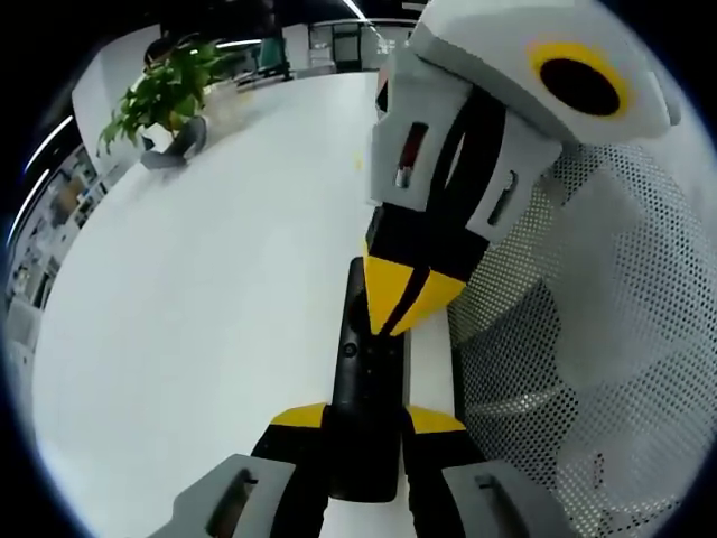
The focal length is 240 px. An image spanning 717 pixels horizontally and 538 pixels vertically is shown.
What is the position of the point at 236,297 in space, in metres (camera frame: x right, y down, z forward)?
(-0.108, 0.008, 0.171)

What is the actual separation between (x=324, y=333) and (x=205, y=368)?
0.099 meters

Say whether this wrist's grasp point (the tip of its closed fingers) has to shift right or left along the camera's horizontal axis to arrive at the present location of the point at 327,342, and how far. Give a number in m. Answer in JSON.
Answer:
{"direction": "left", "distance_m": 0.026}

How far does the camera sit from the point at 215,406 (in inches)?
4.93

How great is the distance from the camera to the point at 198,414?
120 millimetres

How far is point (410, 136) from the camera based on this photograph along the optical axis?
0.076 m

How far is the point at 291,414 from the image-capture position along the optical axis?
0.295 feet

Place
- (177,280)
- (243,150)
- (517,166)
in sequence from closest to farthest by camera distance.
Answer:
(517,166) < (177,280) < (243,150)

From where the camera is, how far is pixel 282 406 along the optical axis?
0.129 m

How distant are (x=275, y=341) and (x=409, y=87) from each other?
163mm

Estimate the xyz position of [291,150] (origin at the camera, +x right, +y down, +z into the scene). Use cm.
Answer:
(-11.9, -20.7, 30.2)

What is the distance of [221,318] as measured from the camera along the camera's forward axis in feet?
0.527

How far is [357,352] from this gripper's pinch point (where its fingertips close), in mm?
18

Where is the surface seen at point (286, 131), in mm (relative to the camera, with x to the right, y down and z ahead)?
(-158, -292, 354)

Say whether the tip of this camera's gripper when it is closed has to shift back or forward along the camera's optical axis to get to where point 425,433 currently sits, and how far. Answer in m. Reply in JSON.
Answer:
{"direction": "back", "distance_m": 0.046}

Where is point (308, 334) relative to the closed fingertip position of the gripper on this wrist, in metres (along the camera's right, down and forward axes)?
(-0.039, -0.019, 0.031)

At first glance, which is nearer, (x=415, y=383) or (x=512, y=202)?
(x=512, y=202)

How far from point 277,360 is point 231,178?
277mm

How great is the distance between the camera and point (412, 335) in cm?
15.4

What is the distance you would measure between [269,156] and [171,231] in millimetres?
181

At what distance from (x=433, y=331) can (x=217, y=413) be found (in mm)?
162

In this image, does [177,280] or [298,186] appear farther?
[298,186]

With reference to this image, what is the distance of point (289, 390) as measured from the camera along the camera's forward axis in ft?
0.442

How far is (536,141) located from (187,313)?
266mm

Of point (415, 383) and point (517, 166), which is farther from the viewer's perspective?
point (415, 383)

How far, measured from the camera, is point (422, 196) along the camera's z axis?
0.091m

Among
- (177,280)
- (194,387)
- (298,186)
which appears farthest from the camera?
(298,186)
